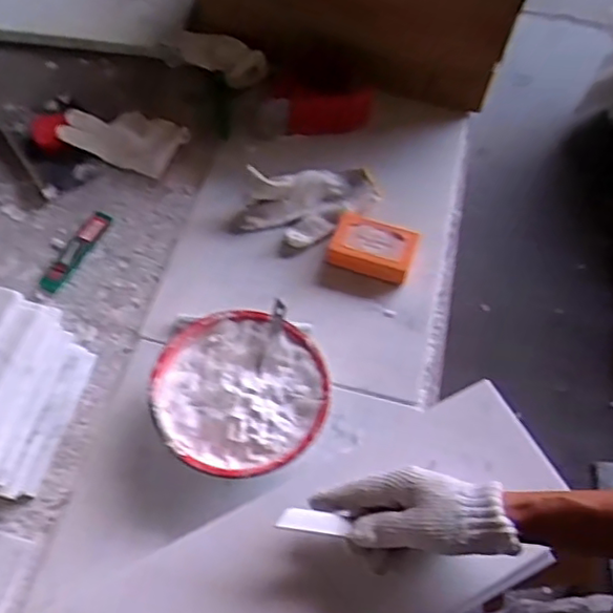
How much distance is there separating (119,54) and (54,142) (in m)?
0.179

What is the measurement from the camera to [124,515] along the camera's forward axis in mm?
609

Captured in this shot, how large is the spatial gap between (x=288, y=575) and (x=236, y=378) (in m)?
0.188

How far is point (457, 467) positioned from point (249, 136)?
472 mm

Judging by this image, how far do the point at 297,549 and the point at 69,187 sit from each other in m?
0.524

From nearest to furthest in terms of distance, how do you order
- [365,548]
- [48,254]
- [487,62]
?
[365,548] → [48,254] → [487,62]

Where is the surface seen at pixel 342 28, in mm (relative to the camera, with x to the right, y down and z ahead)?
(45, -343, 813)

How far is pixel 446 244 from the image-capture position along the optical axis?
806mm

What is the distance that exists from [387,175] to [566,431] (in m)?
0.906

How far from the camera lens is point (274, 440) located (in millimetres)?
607

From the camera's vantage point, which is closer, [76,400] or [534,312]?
[76,400]

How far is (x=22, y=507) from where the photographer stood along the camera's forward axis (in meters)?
0.615

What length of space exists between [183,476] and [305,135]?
0.461 m

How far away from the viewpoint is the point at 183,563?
54.2 cm

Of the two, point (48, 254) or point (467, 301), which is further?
point (467, 301)

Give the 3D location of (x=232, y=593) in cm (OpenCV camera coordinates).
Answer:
(-6.0, 23.2, 53.1)

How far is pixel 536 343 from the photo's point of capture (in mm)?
1537

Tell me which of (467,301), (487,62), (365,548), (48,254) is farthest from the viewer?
(467,301)

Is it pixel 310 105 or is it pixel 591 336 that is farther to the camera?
pixel 591 336

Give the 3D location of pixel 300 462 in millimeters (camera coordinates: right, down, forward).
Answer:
(-5, 143, 601)

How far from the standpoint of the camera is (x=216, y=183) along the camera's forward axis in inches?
31.16

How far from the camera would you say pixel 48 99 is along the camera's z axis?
880mm

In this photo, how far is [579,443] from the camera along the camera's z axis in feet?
4.939
